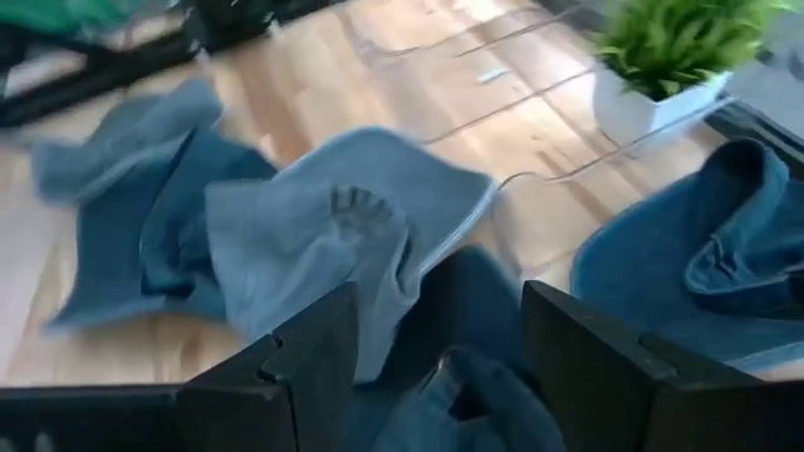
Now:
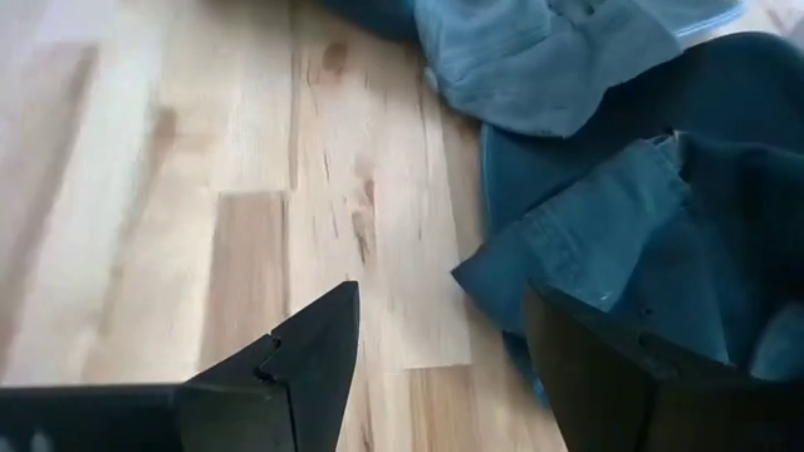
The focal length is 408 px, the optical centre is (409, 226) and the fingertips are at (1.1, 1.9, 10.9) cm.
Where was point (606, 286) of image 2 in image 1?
out of view
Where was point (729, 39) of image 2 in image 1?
[464, 250]
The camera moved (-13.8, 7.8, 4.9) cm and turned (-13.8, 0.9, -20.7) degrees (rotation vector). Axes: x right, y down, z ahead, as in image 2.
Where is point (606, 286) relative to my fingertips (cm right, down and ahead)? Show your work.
Same point in image 1: out of view, so can't triangulate
Depth ≈ 17.2 cm
Right of the camera = (x − centre x) × depth / focal length = (606 − 409) × 17.2 / 408 = 8.3 cm
Down from the camera = (y − centre y) × depth / focal length = (286 − 226) × 17.2 / 408 = 2.5 cm
From the fingertips = (right, down, depth) − fingertips = (8.3, 2.5, 17.2) − (1.1, 1.9, 10.9) = (7.2, 0.6, 6.3) cm
Between the fingers? no
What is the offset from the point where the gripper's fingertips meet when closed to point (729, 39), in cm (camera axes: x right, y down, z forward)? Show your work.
Same point in image 1: (464, 250)
Lens distortion: small
With the camera's turn undone = (464, 250) rotated by (13.8, -0.9, 20.7) degrees = (464, 170)
Shift in x = 464 − 729 = -265 px
Pixels from centre = 464 − 409 = 55 px
Depth = (focal length × move right − pixels from centre × move ahead) / shift = (408 × (-13.8) − 55 × 4.9) / (-265) = (-5630.4 − 269.5) / (-265) = -5899.9 / (-265) = 22.3 cm
Right of the camera ≈ 17.7 cm
Down from the camera ≈ -10.4 cm
From the fingertips = (right, down, depth) − fingertips = (17.7, -10.4, 22.3) − (1.1, 1.9, 10.9) = (16.6, -12.3, 11.4) cm
Between the fingers? no
